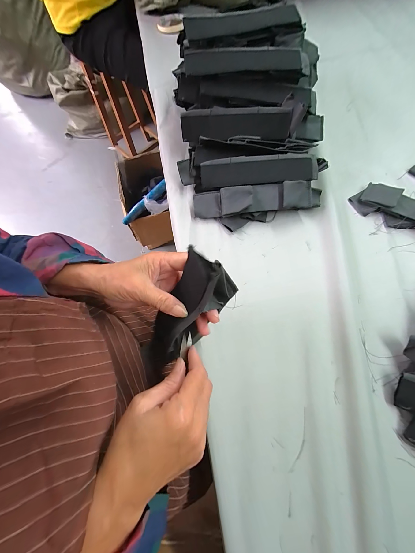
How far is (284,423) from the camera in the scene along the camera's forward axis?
0.273 m

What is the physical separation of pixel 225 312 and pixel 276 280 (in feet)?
0.319

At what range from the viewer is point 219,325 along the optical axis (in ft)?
1.110

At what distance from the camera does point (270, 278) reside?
1.106 ft

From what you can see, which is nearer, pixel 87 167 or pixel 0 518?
pixel 0 518

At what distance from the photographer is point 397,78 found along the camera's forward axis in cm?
48.7

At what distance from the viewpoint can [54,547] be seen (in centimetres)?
12.8

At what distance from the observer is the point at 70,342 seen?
0.180 m

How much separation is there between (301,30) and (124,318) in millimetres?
560

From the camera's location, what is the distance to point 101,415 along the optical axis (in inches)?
7.21

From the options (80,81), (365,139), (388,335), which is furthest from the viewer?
(80,81)

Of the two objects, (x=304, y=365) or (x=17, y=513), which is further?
(x=304, y=365)

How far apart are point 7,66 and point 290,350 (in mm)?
2555

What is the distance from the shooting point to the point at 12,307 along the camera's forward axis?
0.489ft

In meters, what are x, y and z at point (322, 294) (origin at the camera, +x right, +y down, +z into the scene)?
(0.177, 0.028, 0.321)

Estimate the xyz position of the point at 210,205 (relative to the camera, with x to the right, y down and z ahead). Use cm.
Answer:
(0.6, -12.5, 36.9)

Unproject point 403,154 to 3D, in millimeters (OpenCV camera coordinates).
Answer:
(393, -245, 419)

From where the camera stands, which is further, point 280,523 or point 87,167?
point 87,167

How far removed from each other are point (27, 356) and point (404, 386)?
402 mm

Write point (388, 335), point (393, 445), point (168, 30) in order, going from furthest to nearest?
1. point (168, 30)
2. point (388, 335)
3. point (393, 445)

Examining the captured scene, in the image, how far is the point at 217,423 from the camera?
28.5 cm

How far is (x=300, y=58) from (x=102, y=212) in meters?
1.427

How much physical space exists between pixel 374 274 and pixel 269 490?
0.331 metres
